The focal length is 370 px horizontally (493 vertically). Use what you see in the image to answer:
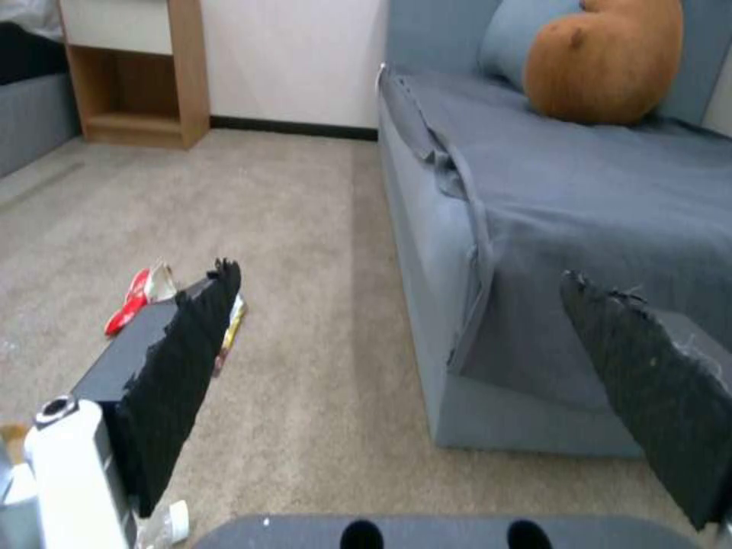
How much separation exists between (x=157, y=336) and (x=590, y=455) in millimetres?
655

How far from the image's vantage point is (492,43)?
1.38m

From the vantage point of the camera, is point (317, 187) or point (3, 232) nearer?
point (3, 232)

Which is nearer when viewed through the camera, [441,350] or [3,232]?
[441,350]

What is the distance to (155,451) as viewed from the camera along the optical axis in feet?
0.24

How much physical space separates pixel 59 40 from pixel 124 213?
781 mm

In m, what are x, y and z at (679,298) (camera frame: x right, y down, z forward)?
(0.340, 0.020, 0.402)

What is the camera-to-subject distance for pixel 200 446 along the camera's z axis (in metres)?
0.54

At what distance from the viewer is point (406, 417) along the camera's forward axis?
0.61 meters

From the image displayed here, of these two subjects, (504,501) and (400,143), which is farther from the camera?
(400,143)

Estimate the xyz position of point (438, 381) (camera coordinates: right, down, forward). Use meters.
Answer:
(0.102, 0.114, 0.526)

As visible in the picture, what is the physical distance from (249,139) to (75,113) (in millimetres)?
678

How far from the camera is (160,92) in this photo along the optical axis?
1698 millimetres

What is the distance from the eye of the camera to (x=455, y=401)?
517mm

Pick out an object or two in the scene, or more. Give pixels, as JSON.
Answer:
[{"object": "gold-brown bar wrapper", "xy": [231, 332]}, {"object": "red-and-white snack packet", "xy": [136, 297]}]

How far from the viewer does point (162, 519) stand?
454mm

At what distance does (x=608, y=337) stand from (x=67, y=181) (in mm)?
1521

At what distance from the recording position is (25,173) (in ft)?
3.95
